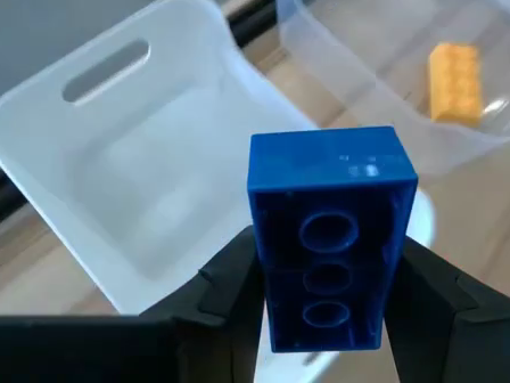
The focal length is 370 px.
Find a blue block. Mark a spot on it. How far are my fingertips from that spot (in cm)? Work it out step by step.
Where the fingertips would meet: pixel (321, 246), depth ≈ 11.0 cm
Blue block: pixel (331, 185), depth ≈ 6.8 cm
Forward = object depth − fingertip depth = 6.8 − 11.0 = -4.2 cm
Right of the fingertips ≈ -0.2 cm
Down from the fingertips ≈ -1.8 cm
Total distance = √(forward² + right² + down²) = √((-4.2)² + (-0.2)² + (-1.8)²) = 4.6 cm
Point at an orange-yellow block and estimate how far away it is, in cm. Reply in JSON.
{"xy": [455, 84], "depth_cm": 27.7}
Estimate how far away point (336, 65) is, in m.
0.26
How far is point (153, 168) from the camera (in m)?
0.26
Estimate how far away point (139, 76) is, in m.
0.24
